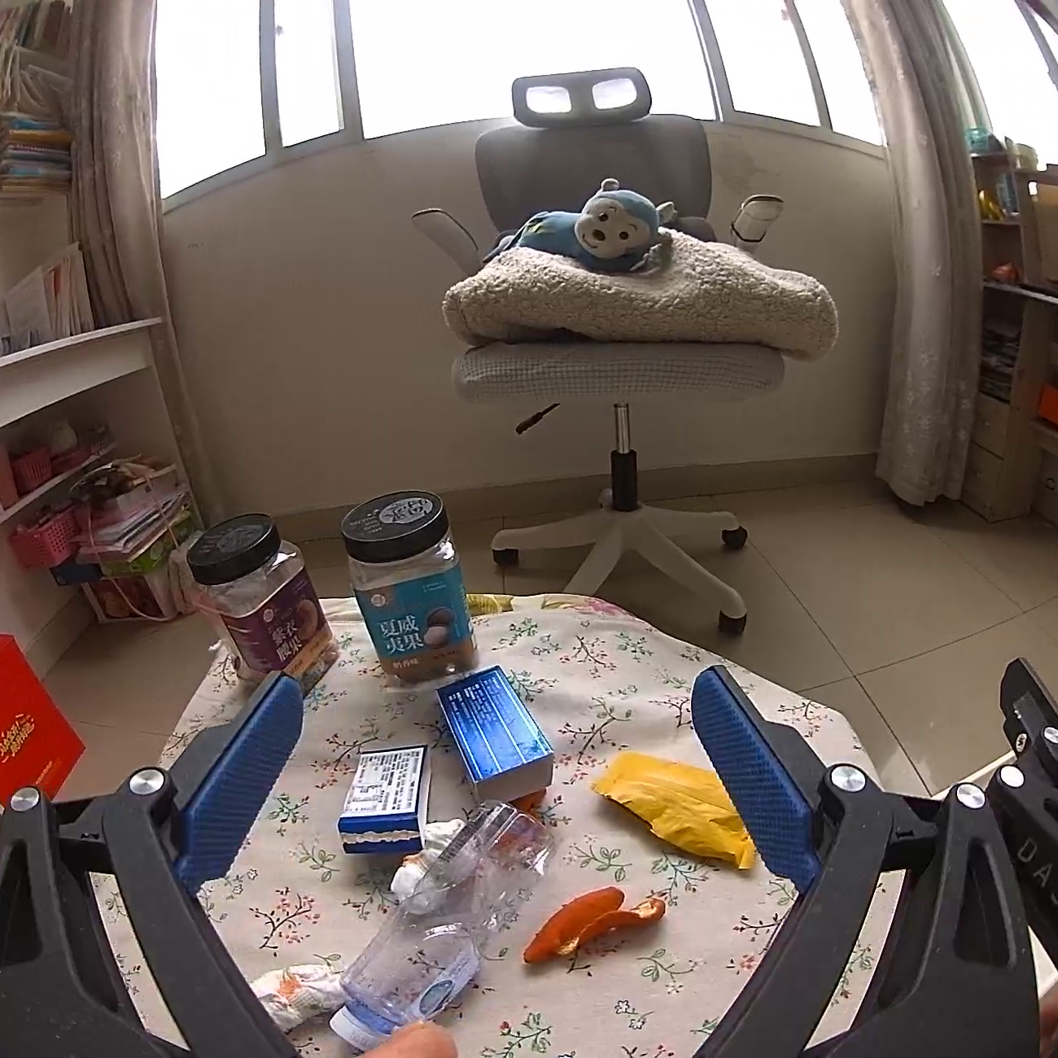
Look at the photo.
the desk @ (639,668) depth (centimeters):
45.0
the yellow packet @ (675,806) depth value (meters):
0.289
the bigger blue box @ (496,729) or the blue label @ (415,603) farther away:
blue label
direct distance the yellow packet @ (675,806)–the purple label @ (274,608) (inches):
14.3
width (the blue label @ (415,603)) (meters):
0.090
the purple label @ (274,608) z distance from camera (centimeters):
41.6
